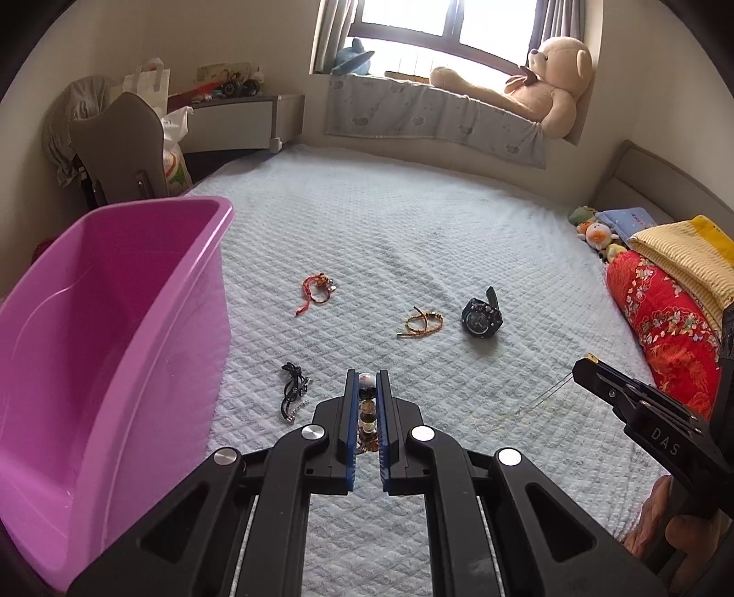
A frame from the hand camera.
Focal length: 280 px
1. Out of the spot at pixel x=158, y=291 and the spot at pixel x=527, y=189, which is closer in?
The spot at pixel x=158, y=291.
2. How far back from the lens is the spot at pixel x=464, y=112?
105.8 cm.
3. need distance the spot at pixel x=158, y=291 to the spot at pixel x=527, y=189
165.5 cm.
4. Okay, how far behind the spot at pixel x=134, y=391 does the spot at pixel x=406, y=118 sit?
99.8 cm.
5. Give the depth of the spot at pixel x=241, y=472 relative to the camera.
6.2 cm.
